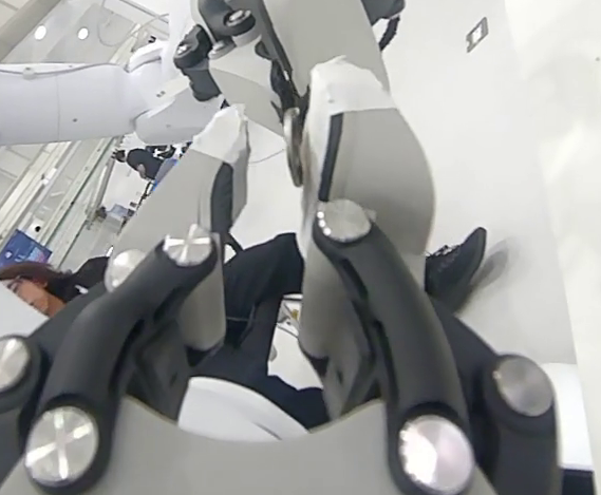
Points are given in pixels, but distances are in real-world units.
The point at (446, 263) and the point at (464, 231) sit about 27 cm from each other.
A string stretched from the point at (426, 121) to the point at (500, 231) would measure 84 cm.
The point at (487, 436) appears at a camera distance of 7 cm.
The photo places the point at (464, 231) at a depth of 161 cm.
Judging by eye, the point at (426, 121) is 215 cm from the camera.
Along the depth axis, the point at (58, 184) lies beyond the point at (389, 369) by 485 cm.
